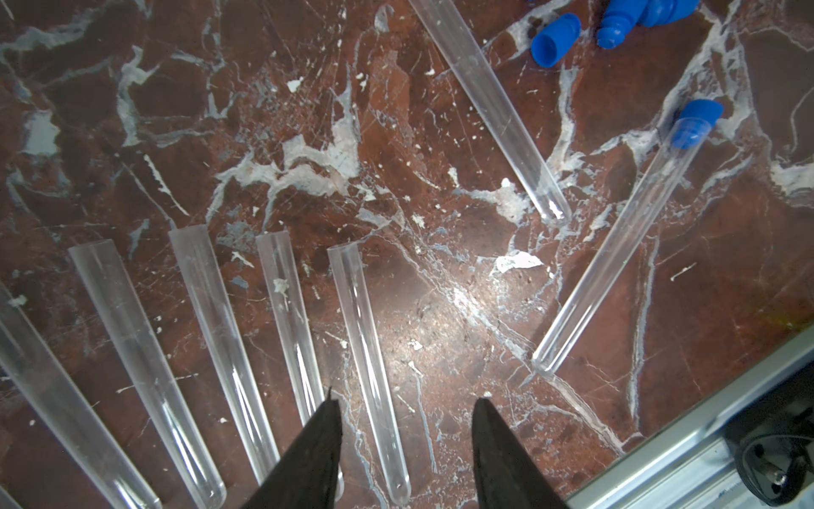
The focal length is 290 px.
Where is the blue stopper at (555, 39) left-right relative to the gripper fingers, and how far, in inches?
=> right 2.7 in
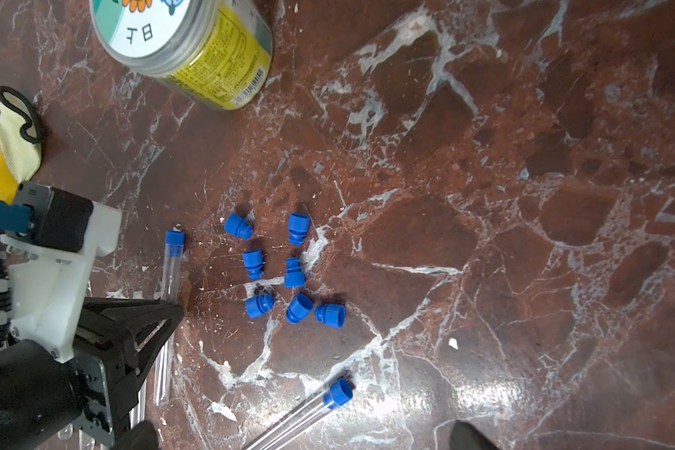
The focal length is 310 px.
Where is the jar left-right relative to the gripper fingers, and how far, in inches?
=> left 2.6 in
